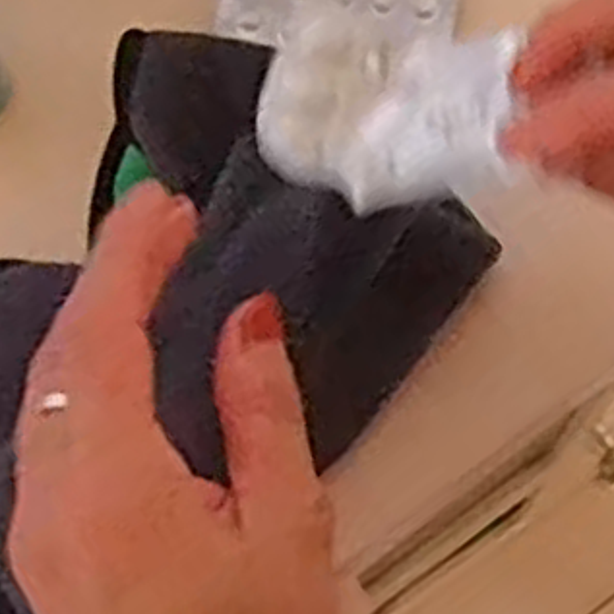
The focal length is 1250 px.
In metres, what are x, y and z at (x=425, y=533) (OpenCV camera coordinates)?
(0.077, 0.146, 0.824)

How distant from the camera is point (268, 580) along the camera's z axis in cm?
27.1

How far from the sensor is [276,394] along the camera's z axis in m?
0.294

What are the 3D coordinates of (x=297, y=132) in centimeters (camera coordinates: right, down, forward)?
(-0.2, -4.4, 31.4)

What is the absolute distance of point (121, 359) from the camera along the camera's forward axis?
27.5 centimetres

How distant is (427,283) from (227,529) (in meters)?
0.138

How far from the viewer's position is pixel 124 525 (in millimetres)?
265

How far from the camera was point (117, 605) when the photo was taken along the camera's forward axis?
26.8cm

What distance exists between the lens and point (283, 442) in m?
0.288

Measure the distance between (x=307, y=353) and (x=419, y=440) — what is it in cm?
45.9

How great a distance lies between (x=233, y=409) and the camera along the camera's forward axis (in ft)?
0.950

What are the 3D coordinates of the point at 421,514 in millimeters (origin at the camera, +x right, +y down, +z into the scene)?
(75, 133, 822)

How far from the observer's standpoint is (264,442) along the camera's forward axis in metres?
0.286

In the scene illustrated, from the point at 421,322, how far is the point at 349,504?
1.427ft

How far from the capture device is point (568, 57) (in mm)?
298

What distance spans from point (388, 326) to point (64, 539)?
146mm

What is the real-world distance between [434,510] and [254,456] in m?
0.555
